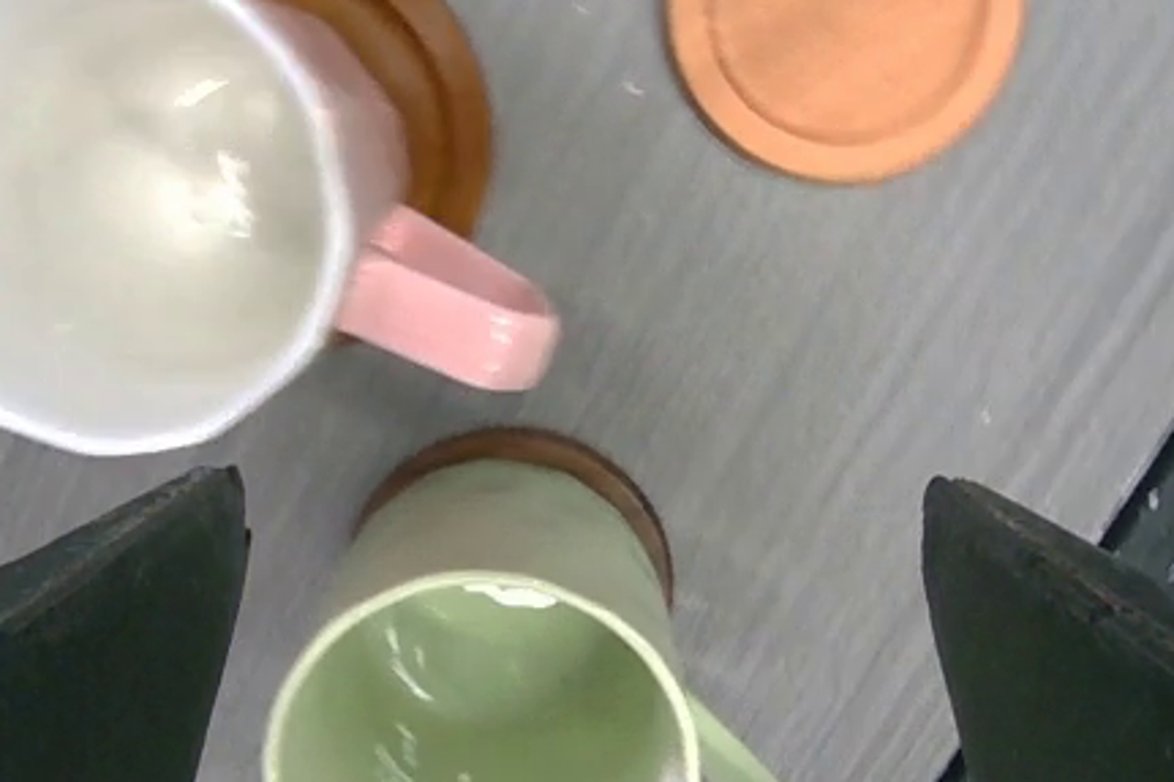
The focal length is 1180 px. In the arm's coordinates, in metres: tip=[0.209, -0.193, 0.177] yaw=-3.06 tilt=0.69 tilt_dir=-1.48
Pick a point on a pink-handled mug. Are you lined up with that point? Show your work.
Pink-handled mug: at (113, 153)
Where the gripper would land if lowered vertically: (592, 304)
Error right in the picture ≈ -0.111 m
Error up in the picture ≈ 0.041 m
Picture right, in the arm's axes = (cos(yaw), sin(yaw)) = (cos(-3.06), sin(-3.06)) = (-0.997, -0.082)
Picture up, in the arm's axes = (-sin(yaw), cos(yaw)) = (0.082, -0.997)
Move = error right * picture right + error up * picture up = -0.111 * (-0.997, -0.082) + 0.041 * (0.082, -0.997) = (0.114, -0.032) m
Goal = tip + move = (0.209, -0.193) + (0.114, -0.032) = (0.323, -0.225) m
Distance to move = sqrt(0.114^2 + (-0.032)^2) = 0.118 m
Lined up (within 0.02 m)? 0.118 >= 0.02, so no
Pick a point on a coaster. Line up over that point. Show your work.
Coaster: at (843, 6)
Where the gripper would land if lowered vertically: (592, 304)
Error right in the picture ≈ 0.062 m
Error up in the picture ≈ 0.076 m
Picture right, in the arm's axes = (cos(yaw), sin(yaw)) = (cos(-3.06), sin(-3.06)) = (-0.997, -0.082)
Picture up, in the arm's axes = (-sin(yaw), cos(yaw)) = (0.082, -0.997)
Move = error right * picture right + error up * picture up = 0.062 * (-0.997, -0.082) + 0.076 * (0.082, -0.997) = (-0.056, -0.081) m
Goal = tip + move = (0.209, -0.193) + (-0.056, -0.081) = (0.153, -0.274) m
Distance to move = sqrt((-0.056)^2 + (-0.081)^2) = 0.098 m
Lined up to begin with (within 0.02 m)? 0.098 >= 0.02, so no
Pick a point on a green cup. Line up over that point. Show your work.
Green cup: at (491, 747)
Where the gripper would land if lowered vertically: (592, 304)
Error right in the picture ≈ -0.027 m
Error up in the picture ≈ -0.113 m
Picture right, in the arm's axes = (cos(yaw), sin(yaw)) = (cos(-3.06), sin(-3.06)) = (-0.997, -0.082)
Picture up, in the arm's axes = (-sin(yaw), cos(yaw)) = (0.082, -0.997)
Move = error right * picture right + error up * picture up = -0.027 * (-0.997, -0.082) + (-0.113) * (0.082, -0.997) = (0.018, 0.115) m
Goal = tip + move = (0.209, -0.193) + (0.018, 0.115) = (0.227, -0.078) m
Distance to move = sqrt(0.018^2 + 0.115^2) = 0.116 m
Lined up to begin with (within 0.02 m)? 0.116 >= 0.02, so no
